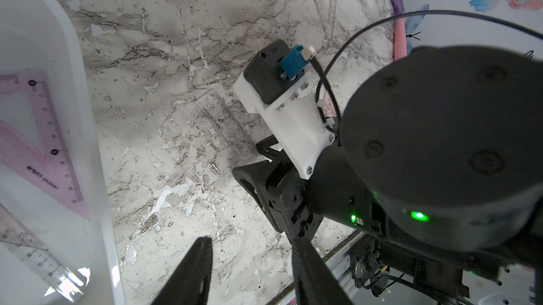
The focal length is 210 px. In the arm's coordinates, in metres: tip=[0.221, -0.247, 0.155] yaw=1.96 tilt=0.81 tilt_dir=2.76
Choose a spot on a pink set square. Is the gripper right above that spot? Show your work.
Pink set square: pixel (49, 145)
Where the gripper would land: (167, 191)
Gap right in the image ~ -0.089 m
Gap up in the image ~ 0.043 m
Image right, in the arm's axes = (cos(yaw), sin(yaw)) = (cos(1.96), sin(1.96)) = (-0.379, 0.925)
Image up, in the arm's axes = (-sin(yaw), cos(yaw)) = (-0.925, -0.379)
Move = gap right * image right + gap up * image up = -0.089 * (-0.379, 0.925) + 0.043 * (-0.925, -0.379) = (-0.006, -0.099) m
Goal = tip + move = (0.221, -0.247) + (-0.006, -0.099) = (0.215, -0.346) m
Distance to move = sqrt((-0.006)**2 + (-0.099)**2) = 0.099 m
Lined up (within 0.02 m)? 0.099 >= 0.02, so no
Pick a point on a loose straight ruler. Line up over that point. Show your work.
Loose straight ruler: pixel (225, 119)
Where the gripper would land: (167, 191)
Gap right in the image ~ 0.063 m
Gap up in the image ~ 0.072 m
Image right, in the arm's axes = (cos(yaw), sin(yaw)) = (cos(1.96), sin(1.96)) = (-0.379, 0.925)
Image up, in the arm's axes = (-sin(yaw), cos(yaw)) = (-0.925, -0.379)
Move = gap right * image right + gap up * image up = 0.063 * (-0.379, 0.925) + 0.072 * (-0.925, -0.379) = (-0.090, 0.031) m
Goal = tip + move = (0.221, -0.247) + (-0.090, 0.031) = (0.131, -0.216) m
Distance to move = sqrt((-0.090)**2 + 0.031**2) = 0.095 m
Lined up before moving (within 0.02 m)? 0.095 >= 0.02, so no
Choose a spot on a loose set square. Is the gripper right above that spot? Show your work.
Loose set square: pixel (327, 9)
Where the gripper would land: (167, 191)
Gap right in the image ~ 0.257 m
Gap up in the image ~ 0.265 m
Image right, in the arm's axes = (cos(yaw), sin(yaw)) = (cos(1.96), sin(1.96)) = (-0.379, 0.925)
Image up, in the arm's axes = (-sin(yaw), cos(yaw)) = (-0.925, -0.379)
Move = gap right * image right + gap up * image up = 0.257 * (-0.379, 0.925) + 0.265 * (-0.925, -0.379) = (-0.343, 0.137) m
Goal = tip + move = (0.221, -0.247) + (-0.343, 0.137) = (-0.122, -0.110) m
Distance to move = sqrt((-0.343)**2 + 0.137**2) = 0.369 m
Lined up (within 0.02 m)? 0.369 >= 0.02, so no
